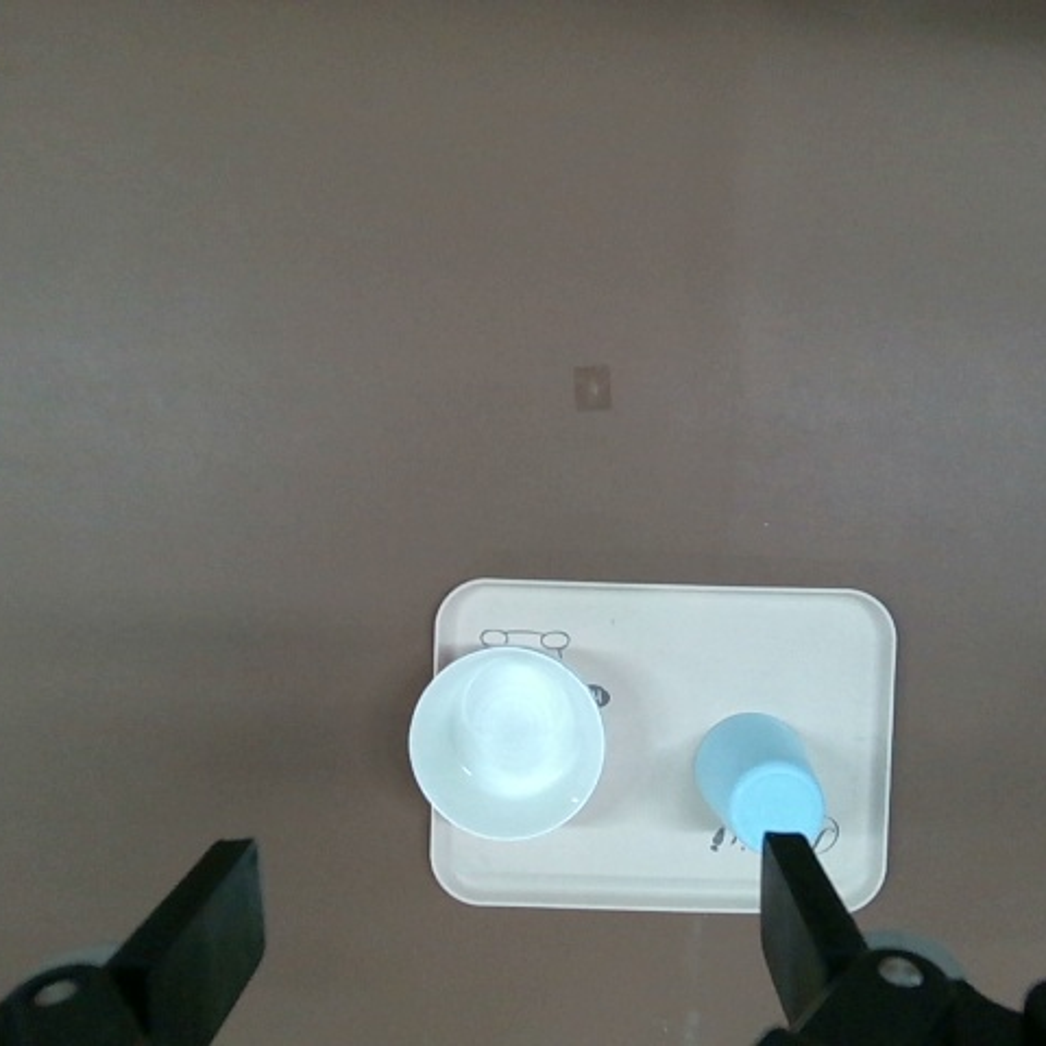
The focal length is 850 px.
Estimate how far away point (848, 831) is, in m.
0.569
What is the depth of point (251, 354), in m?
0.565
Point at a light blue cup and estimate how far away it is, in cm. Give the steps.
Pixel: (752, 772)
Opposite edges: (708, 804), (809, 764)
Size in the image = √((809 - 708)² + (804 - 764)²) = 109 px
Real size ≈ 6.8 cm
Distance from the camera = focal length · real size / size in the image = 850 · 6.8 / 109 = 53.0 cm
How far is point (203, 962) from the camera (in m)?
0.126
